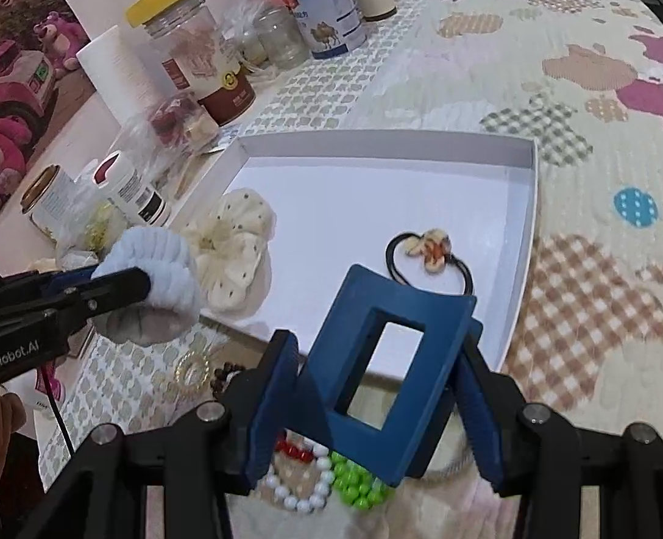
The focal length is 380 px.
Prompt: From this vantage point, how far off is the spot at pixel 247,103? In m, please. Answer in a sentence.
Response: The spot at pixel 247,103 has a depth from the camera of 0.550m.

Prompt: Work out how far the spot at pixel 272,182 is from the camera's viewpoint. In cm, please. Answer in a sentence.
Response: The distance between the lens and the spot at pixel 272,182 is 39.7cm.

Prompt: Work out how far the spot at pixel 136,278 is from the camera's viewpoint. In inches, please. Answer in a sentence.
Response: The camera sees the spot at pixel 136,278 at a depth of 7.0in.

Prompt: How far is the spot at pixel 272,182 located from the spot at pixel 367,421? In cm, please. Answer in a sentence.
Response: The vector from the spot at pixel 272,182 to the spot at pixel 367,421 has a length of 27.3cm.

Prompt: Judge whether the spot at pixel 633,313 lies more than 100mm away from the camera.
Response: Yes

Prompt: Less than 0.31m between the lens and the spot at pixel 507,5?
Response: No

